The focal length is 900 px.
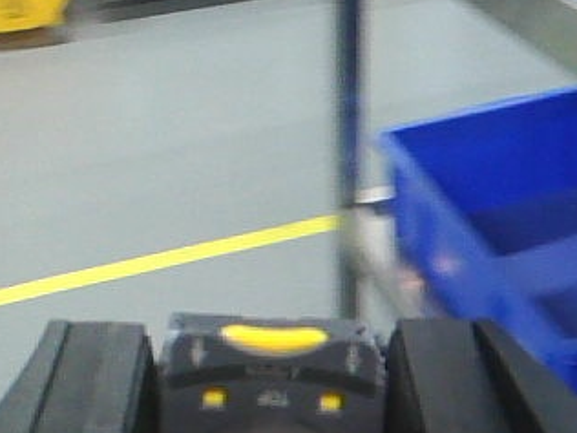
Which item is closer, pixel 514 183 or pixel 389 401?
pixel 389 401

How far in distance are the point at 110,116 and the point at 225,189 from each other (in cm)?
55.0

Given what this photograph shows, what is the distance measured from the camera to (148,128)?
8.041ft

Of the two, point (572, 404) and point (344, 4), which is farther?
point (344, 4)

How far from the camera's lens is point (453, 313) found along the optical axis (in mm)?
1052

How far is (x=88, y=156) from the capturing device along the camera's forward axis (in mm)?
2330

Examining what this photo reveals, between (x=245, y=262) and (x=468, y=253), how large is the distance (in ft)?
3.084

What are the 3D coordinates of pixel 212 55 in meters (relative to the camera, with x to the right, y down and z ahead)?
(-0.241, -0.513, 2.849)

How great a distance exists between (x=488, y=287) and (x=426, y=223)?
0.168 m

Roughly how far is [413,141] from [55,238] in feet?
3.459

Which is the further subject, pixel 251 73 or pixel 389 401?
pixel 251 73

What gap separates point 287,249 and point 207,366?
182.8 cm

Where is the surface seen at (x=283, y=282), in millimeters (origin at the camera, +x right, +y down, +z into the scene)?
(-9, 133, 1847)

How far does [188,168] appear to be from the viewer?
7.390ft

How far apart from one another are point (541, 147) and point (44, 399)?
128.0cm

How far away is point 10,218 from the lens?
209.7cm

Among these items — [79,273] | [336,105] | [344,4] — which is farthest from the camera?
[79,273]

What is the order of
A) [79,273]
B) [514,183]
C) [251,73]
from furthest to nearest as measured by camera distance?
[251,73], [79,273], [514,183]

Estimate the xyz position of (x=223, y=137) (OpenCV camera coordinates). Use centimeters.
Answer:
(-17.1, -20.8, 238.1)

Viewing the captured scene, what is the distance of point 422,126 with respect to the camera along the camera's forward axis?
4.029 ft

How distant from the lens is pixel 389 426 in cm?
11.2

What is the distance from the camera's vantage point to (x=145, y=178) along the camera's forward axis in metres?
2.228

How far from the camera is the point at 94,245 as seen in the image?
198.9 cm
